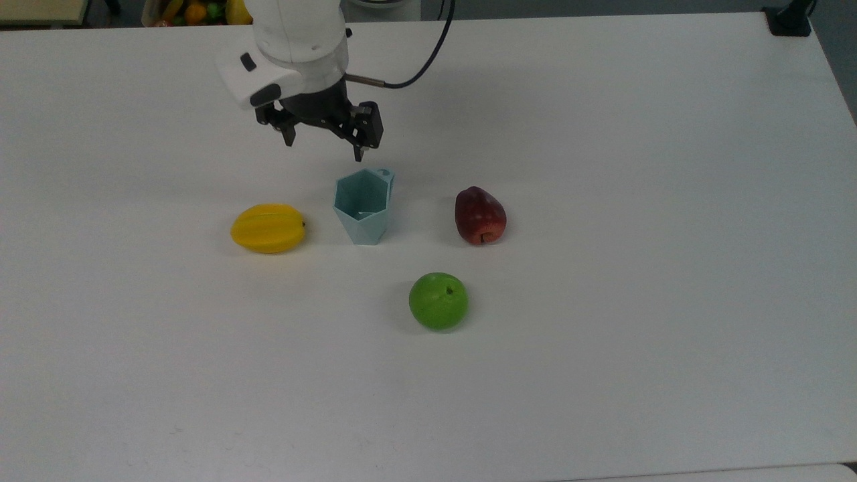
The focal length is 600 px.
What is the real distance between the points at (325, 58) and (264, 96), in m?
0.072
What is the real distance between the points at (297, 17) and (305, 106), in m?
0.137
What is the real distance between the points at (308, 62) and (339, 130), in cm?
14.2
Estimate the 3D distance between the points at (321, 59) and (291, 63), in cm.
2.9
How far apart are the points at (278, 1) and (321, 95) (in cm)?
14.0
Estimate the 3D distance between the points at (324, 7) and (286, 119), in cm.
21.5
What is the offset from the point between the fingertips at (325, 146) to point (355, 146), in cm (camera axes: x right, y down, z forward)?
4.6, 0.6, -4.4
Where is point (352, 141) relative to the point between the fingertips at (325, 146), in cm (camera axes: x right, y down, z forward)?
4.2, 0.2, -5.1
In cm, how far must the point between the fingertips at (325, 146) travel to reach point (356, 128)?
6.7
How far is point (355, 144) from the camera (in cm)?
73.5
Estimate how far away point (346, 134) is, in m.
0.713
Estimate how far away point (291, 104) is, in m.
0.644
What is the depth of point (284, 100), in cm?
64.6
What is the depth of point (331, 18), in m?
0.548
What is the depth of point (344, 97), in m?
0.669
